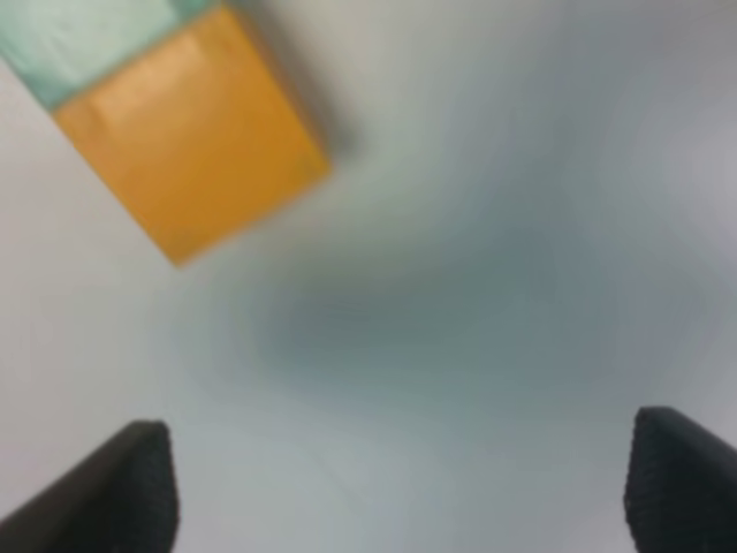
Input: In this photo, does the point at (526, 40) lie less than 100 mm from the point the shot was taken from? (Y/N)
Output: N
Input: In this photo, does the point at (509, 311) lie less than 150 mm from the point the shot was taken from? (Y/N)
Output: N
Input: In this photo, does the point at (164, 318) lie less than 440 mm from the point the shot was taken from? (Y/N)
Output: Y
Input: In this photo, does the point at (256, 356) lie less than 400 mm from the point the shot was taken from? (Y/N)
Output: Y
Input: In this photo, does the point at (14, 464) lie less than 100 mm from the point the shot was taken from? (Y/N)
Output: N
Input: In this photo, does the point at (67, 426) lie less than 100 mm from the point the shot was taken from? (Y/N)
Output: N
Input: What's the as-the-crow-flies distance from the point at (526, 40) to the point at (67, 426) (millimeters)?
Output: approx. 160 mm
